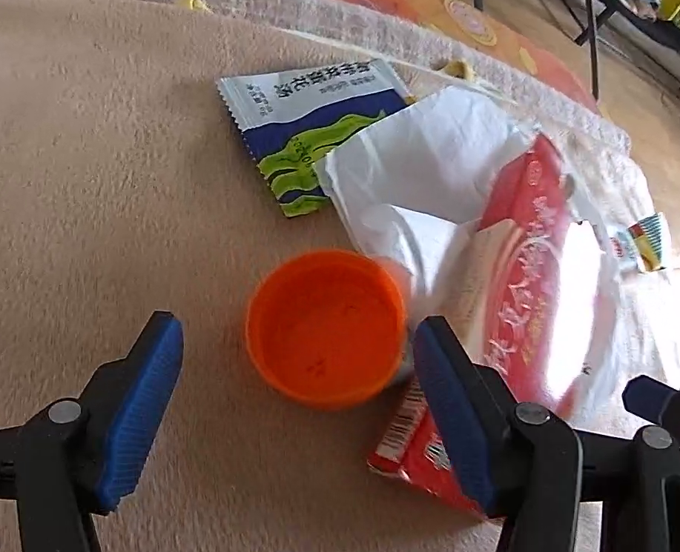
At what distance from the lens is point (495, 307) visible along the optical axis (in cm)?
15.0

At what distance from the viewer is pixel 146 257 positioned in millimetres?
140

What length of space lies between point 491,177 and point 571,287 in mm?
59

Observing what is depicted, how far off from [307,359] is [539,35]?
1493 mm

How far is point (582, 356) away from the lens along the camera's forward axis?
0.584 feet

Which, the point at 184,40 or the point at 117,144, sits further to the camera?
the point at 184,40

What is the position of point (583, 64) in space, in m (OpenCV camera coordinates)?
(0.874, -0.690, 1.306)

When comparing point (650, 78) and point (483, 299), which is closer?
point (483, 299)

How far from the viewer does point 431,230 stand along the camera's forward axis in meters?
0.149

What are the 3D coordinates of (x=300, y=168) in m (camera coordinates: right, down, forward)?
(-0.015, -0.041, 0.171)

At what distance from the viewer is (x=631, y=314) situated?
0.265 m

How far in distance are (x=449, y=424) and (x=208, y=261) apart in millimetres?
96

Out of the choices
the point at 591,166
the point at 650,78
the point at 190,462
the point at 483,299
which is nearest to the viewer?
the point at 190,462

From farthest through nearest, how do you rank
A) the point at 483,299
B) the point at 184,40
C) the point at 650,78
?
the point at 650,78 > the point at 184,40 > the point at 483,299

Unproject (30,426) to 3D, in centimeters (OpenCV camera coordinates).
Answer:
(-5.4, 3.0, 6.6)

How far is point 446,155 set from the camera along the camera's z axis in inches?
7.19

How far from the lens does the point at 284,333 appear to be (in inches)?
5.56

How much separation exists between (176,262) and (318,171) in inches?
2.36

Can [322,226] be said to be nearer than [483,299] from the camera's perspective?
No

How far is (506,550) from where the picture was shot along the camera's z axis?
5.4cm

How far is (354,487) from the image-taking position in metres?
0.148

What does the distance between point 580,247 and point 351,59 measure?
0.480 feet

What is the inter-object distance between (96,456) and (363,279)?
0.305ft
